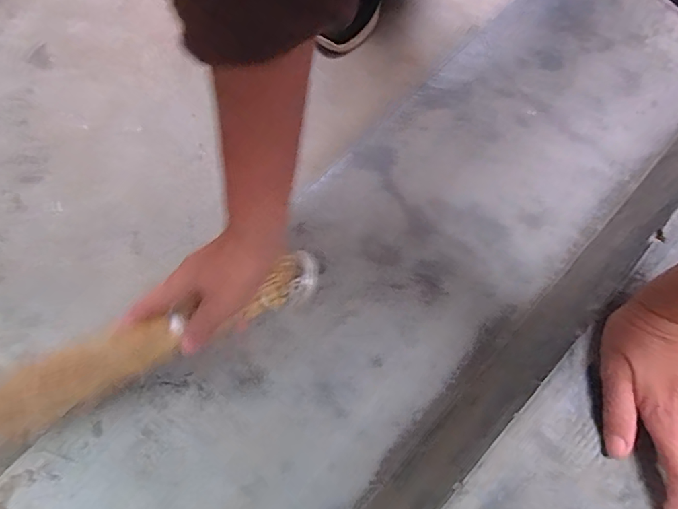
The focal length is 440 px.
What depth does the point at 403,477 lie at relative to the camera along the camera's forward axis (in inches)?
15.93

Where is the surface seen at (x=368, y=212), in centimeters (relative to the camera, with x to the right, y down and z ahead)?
(3.3, -4.7, 49.9)

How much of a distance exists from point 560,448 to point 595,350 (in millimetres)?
79

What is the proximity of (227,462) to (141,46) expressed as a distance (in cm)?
63.7

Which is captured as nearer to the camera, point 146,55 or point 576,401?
point 576,401

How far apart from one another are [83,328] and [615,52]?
783mm

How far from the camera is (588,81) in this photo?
568 millimetres

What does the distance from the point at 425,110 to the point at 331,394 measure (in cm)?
34.9

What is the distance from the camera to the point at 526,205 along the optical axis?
20.12 inches

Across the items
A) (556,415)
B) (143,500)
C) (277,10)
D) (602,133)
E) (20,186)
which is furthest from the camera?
(20,186)

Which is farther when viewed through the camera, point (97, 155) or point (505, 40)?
point (97, 155)

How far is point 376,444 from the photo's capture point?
0.43 m

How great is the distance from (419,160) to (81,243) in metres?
0.47

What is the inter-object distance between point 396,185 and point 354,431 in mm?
268

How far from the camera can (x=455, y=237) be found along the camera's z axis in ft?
1.62

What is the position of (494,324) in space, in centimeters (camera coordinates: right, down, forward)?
(16.4, 7.4, 47.3)

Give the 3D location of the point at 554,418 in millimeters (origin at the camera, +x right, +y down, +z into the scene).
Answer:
(162, 124, 339)

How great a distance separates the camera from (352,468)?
1.395 feet

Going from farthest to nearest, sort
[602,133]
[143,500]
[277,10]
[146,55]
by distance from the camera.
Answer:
1. [146,55]
2. [602,133]
3. [143,500]
4. [277,10]

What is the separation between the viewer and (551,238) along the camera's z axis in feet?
1.65

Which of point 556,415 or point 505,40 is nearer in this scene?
point 556,415

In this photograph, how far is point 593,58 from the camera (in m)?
0.58

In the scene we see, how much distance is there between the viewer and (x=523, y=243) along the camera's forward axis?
500 millimetres
